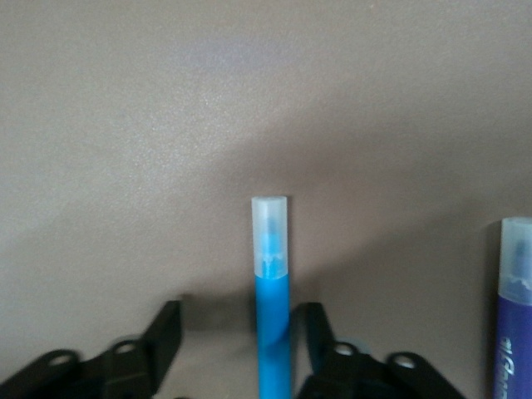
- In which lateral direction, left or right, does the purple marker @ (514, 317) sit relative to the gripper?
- right
